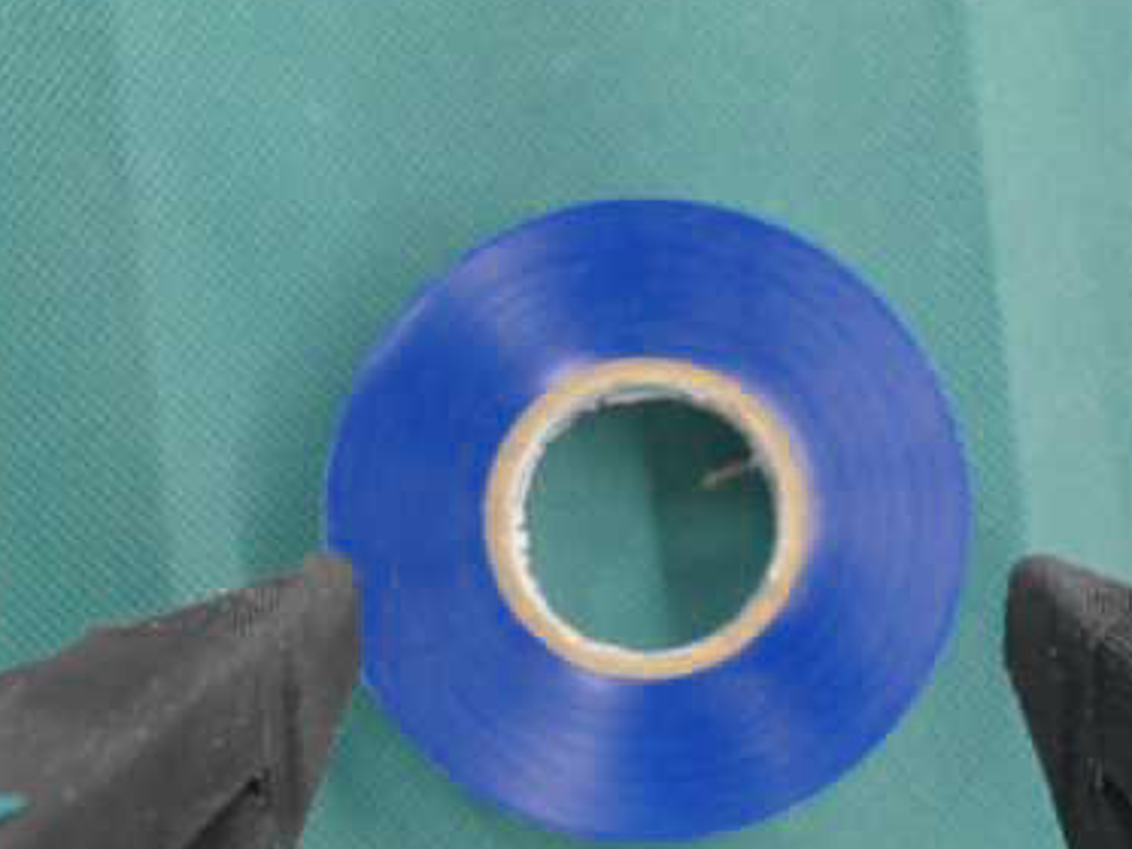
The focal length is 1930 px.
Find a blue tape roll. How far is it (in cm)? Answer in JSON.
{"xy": [599, 753], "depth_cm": 22.2}
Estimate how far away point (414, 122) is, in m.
0.244
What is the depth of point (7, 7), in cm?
24.4
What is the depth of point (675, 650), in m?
0.223
